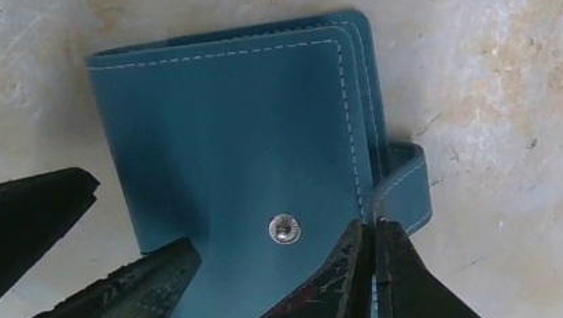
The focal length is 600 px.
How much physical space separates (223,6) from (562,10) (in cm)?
10.0

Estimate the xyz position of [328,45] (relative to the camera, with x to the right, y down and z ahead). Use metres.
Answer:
(0.012, -0.028, 0.147)

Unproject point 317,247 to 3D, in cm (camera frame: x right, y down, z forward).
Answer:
(1.1, 2.4, 16.4)

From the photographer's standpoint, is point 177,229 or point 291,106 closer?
point 291,106

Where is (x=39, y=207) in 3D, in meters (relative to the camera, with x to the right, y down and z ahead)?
(-0.061, 0.012, 0.166)

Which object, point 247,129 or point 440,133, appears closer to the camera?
point 247,129

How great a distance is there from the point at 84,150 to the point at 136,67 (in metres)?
0.041

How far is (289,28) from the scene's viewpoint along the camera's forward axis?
168 millimetres

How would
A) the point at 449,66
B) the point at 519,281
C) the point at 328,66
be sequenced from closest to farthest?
the point at 328,66, the point at 449,66, the point at 519,281

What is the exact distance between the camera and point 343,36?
5.76 inches

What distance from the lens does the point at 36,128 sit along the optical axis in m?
0.192

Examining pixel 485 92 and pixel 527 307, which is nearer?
pixel 485 92

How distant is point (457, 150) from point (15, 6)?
0.443ft

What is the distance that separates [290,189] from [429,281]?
0.067 meters

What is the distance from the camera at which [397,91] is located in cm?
17.8

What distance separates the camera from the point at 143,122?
6.67 inches

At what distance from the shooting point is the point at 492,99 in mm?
176

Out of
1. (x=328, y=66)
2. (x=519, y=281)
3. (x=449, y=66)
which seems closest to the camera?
(x=328, y=66)

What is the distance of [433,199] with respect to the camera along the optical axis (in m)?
0.188

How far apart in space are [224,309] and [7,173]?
0.078 metres

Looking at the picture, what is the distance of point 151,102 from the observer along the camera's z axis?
6.55 inches

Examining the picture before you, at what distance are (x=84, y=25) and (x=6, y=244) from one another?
0.063m

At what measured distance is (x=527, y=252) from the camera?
19.1 centimetres
